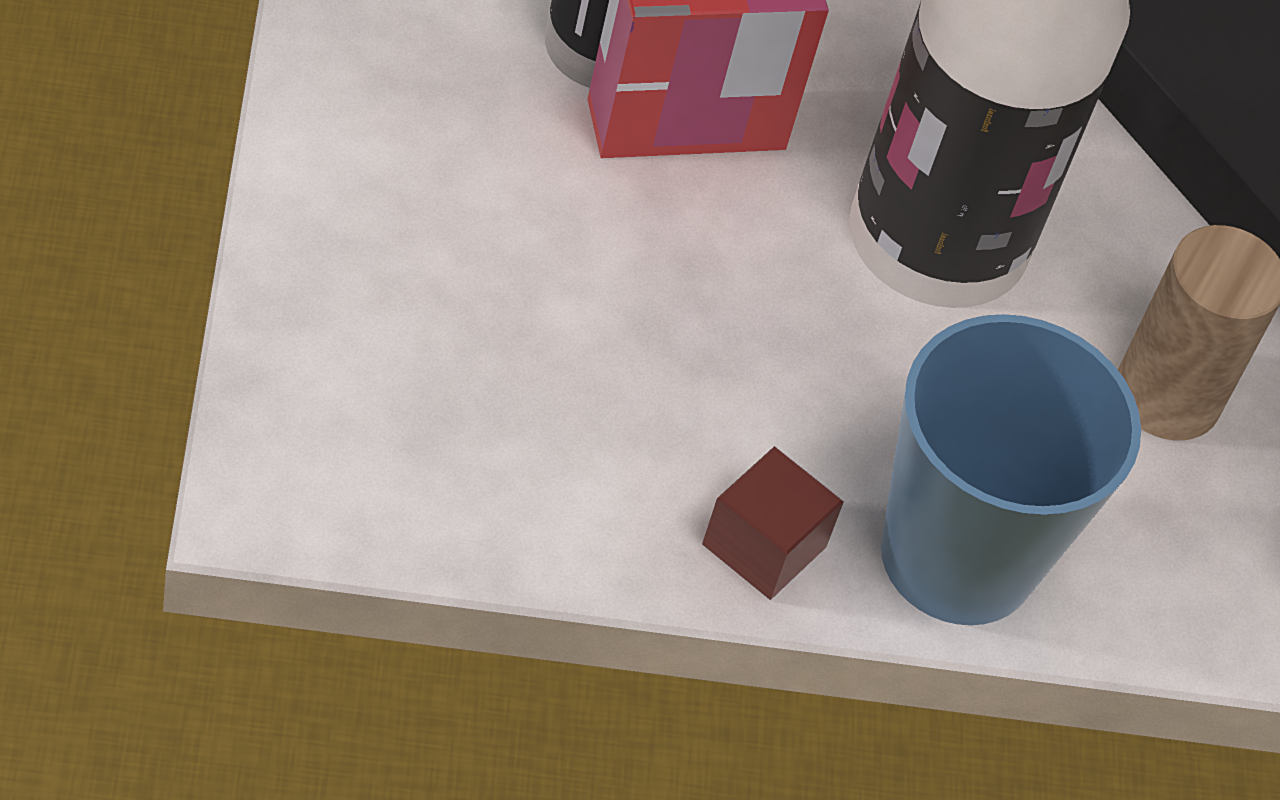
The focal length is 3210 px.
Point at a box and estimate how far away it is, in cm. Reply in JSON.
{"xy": [702, 75], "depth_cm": 112.6}
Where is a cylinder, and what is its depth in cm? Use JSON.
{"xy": [1201, 330], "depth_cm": 107.3}
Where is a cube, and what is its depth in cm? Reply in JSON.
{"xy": [772, 522], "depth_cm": 104.1}
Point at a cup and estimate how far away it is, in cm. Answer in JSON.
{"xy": [1009, 444], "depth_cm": 107.1}
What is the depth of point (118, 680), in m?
1.77
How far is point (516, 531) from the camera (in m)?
1.06
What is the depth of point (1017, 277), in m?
1.15
